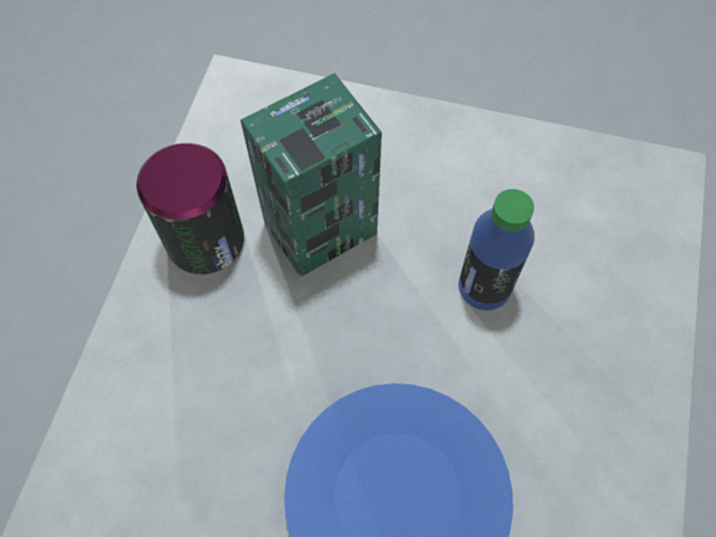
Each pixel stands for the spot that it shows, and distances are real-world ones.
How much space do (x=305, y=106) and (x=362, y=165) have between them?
0.207ft

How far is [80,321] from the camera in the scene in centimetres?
139.2

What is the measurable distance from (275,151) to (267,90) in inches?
9.90

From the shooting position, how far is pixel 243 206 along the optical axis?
0.716 metres

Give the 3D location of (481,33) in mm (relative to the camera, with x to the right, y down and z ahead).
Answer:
(283, -540, 1702)

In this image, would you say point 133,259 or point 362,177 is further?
point 133,259

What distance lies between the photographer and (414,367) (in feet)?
2.115

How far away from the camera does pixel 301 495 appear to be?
584 mm

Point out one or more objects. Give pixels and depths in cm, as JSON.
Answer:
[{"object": "bottle", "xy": [498, 251], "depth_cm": 57.3}]

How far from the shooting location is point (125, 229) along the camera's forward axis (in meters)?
1.479

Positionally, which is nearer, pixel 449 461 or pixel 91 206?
pixel 449 461

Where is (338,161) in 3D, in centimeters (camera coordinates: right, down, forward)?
(-1.4, -8.0, 55.6)

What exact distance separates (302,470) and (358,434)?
2.16 inches

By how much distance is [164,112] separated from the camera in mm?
1605

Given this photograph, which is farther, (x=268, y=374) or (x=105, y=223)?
(x=105, y=223)

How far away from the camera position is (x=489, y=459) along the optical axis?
595mm

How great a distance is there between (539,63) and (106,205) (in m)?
0.990

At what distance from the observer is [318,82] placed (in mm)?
577
